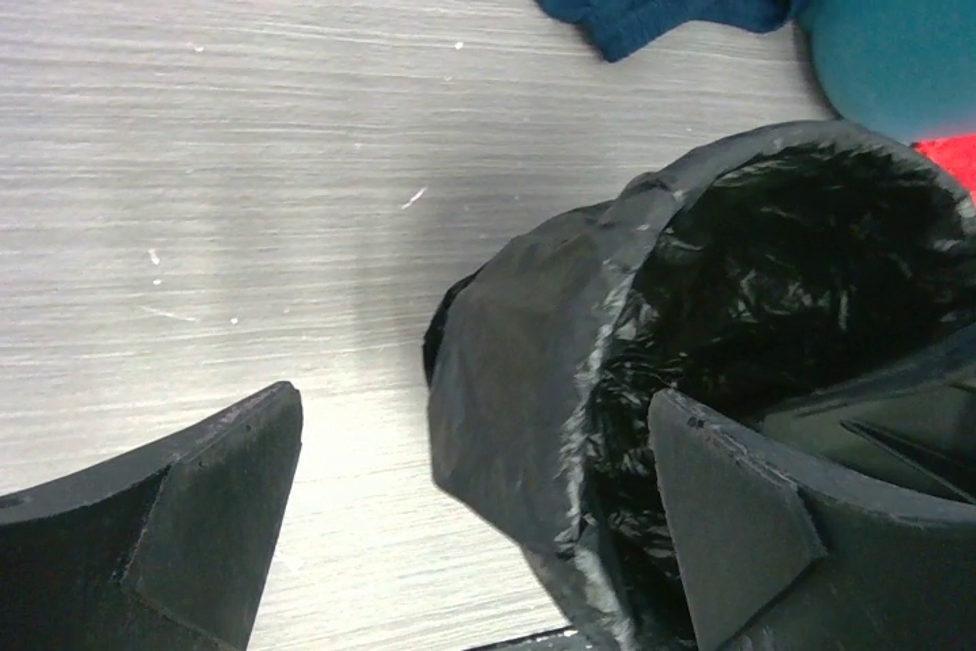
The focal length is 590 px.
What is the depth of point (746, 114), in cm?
53.5
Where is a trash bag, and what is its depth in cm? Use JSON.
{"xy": [789, 258], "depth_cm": 34.6}
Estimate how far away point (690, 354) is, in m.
0.423
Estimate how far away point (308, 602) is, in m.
0.449
